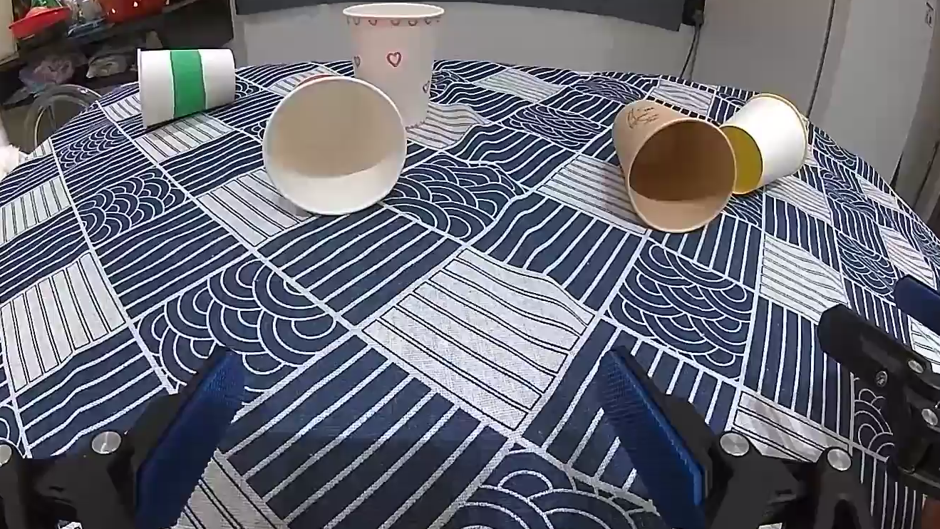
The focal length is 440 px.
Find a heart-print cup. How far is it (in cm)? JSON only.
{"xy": [393, 35], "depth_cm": 27.3}
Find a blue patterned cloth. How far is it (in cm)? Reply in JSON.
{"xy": [421, 485], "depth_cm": 11.9}
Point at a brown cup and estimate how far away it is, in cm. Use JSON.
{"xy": [678, 163], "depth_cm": 25.2}
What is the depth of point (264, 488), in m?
0.114
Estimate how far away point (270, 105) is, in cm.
37.1
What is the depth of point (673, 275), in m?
0.197
